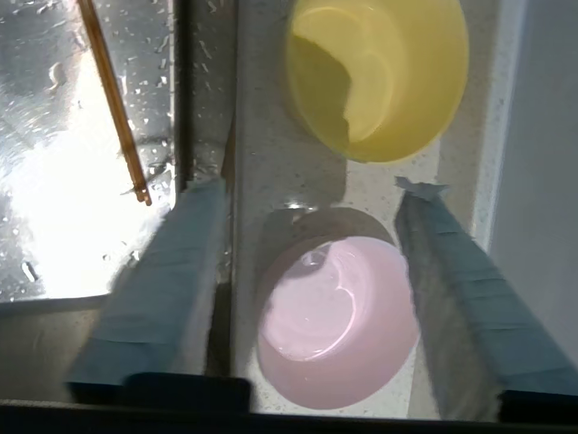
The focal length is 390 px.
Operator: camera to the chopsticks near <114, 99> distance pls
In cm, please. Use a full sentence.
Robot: The z-distance from the camera to the chopsticks near <114, 99> is 40.5 centimeters.
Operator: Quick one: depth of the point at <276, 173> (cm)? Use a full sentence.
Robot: Relative to the camera, the point at <276, 173> sits at a depth of 26.7 centimeters.
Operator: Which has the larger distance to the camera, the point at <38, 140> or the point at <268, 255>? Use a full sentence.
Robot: Between the point at <38, 140> and the point at <268, 255>, the object deeper in the scene is the point at <38, 140>.
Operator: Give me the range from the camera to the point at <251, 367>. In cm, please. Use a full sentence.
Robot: The depth at the point at <251, 367> is 28.0 centimeters.
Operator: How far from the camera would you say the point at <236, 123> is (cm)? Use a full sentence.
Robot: Along the camera's viewing axis, the point at <236, 123> is 25.3 centimeters out.
